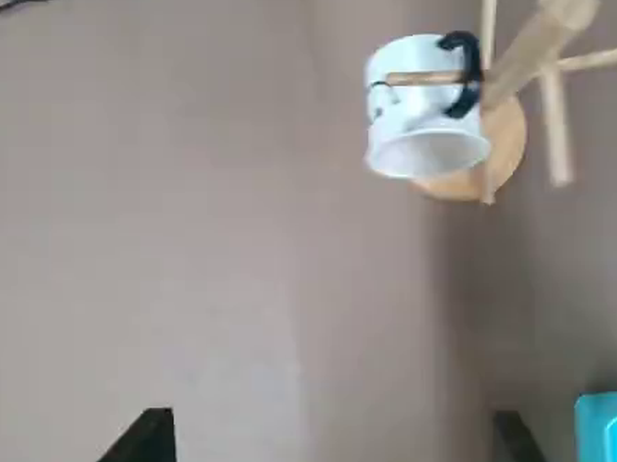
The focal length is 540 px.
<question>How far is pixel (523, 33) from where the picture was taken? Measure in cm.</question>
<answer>31.0 cm.</answer>
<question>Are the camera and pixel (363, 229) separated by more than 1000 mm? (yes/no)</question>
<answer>No.</answer>
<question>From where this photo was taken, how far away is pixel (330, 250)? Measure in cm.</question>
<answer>60.7 cm.</answer>
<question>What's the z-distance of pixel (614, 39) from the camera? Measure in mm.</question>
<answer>574 mm.</answer>
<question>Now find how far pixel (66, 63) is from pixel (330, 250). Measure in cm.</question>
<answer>36.5 cm.</answer>
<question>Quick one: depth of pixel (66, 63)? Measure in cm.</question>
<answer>63.9 cm.</answer>
